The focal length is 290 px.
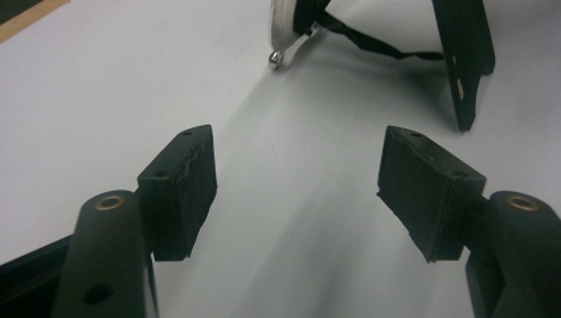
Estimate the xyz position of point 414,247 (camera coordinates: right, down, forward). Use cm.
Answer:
(5.9, 3.9, 12.6)

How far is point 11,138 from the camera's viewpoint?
0.197 m

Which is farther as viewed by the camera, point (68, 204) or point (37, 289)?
point (68, 204)

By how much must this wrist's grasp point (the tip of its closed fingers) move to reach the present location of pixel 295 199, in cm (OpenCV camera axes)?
(0.3, 2.5, 3.8)

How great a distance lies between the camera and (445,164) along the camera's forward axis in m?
0.078

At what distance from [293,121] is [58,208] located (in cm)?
14.2

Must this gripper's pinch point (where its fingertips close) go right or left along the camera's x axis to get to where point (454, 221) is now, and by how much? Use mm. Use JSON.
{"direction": "right", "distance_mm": 41}

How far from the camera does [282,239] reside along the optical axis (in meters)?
0.135

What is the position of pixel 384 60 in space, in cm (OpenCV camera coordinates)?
(7.2, -6.9, 19.9)

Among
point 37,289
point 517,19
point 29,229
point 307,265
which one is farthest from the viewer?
point 517,19

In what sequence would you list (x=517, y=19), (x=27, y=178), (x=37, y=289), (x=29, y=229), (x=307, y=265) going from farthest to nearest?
(x=517, y=19) → (x=27, y=178) → (x=29, y=229) → (x=307, y=265) → (x=37, y=289)

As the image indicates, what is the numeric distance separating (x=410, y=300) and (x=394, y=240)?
0.081ft

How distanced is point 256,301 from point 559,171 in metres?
0.156

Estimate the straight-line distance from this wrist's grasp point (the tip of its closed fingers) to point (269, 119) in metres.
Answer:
0.075

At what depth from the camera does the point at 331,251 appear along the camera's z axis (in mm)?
129

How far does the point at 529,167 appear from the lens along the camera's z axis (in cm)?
14.1

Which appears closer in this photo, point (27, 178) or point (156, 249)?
point (156, 249)

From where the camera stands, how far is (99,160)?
0.176 metres

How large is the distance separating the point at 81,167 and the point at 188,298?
0.364ft

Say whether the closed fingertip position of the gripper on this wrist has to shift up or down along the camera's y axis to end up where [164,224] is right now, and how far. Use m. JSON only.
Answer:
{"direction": "down", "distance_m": 0.022}

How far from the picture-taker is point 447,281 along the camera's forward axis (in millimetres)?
117

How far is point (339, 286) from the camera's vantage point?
120 millimetres

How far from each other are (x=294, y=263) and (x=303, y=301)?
16mm

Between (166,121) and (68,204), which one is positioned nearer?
(68,204)

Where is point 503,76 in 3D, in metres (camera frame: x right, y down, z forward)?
(0.139, -0.052, 0.178)

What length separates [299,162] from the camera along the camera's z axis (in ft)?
0.520

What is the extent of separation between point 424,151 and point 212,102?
0.145 m
